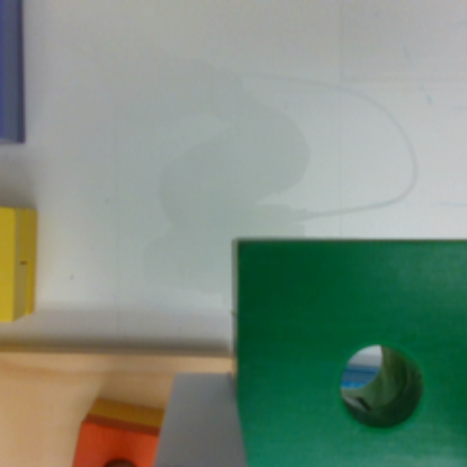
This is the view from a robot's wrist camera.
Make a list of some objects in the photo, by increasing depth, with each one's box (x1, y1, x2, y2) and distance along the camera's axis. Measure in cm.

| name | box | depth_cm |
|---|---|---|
| red wooden block | [74, 420, 160, 467] | 24.5 |
| yellow wooden block | [88, 399, 163, 430] | 26.4 |

